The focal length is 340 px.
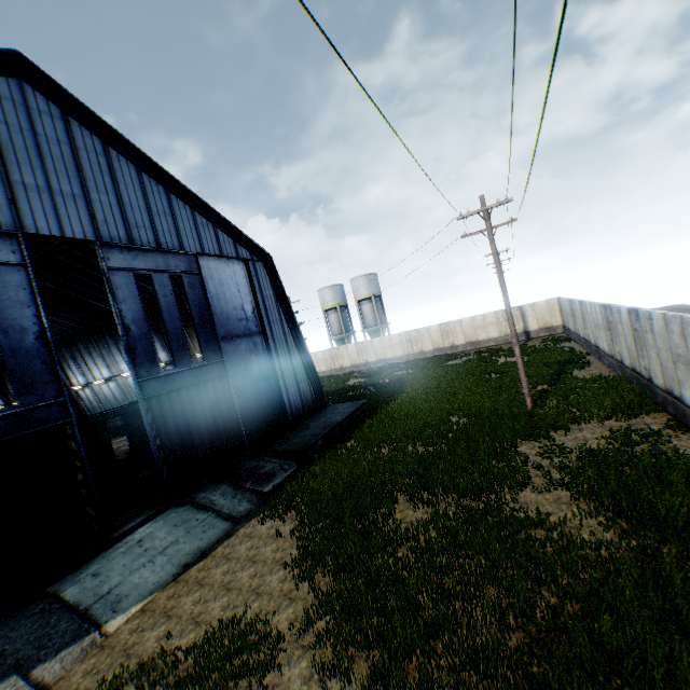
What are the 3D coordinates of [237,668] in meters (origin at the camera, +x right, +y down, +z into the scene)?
(-2.03, 6.12, 6.52)

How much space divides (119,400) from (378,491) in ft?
107

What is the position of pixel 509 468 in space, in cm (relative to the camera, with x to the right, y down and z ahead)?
(527, 396, 1105)

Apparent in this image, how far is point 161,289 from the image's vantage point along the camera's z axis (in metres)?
15.1

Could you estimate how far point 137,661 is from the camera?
727 centimetres

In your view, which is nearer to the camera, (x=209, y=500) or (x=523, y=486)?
(x=523, y=486)

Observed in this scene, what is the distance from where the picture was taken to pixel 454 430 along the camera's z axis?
15.1 meters

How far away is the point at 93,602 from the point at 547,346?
3180 cm

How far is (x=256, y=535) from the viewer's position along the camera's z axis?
11.1 m

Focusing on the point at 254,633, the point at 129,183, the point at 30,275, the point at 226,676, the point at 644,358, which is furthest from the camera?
the point at 129,183

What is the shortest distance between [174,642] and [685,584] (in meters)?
9.78

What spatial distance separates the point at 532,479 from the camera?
10.4 meters

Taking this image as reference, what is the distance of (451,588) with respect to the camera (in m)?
6.81

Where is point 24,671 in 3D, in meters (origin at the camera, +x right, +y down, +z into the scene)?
(-6.93, 7.05, 7.46)

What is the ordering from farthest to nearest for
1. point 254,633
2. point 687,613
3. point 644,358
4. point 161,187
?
point 161,187 > point 644,358 > point 254,633 > point 687,613

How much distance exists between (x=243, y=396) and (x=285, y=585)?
11.1 m

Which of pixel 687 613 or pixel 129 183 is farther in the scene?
pixel 129 183

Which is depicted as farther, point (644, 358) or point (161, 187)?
point (161, 187)

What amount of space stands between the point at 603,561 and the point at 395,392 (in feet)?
61.0

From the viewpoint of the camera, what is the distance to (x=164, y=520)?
12.3 m

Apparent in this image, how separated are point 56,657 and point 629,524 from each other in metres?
13.1

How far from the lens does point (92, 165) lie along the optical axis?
13633 mm

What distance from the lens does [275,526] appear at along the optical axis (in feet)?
37.2
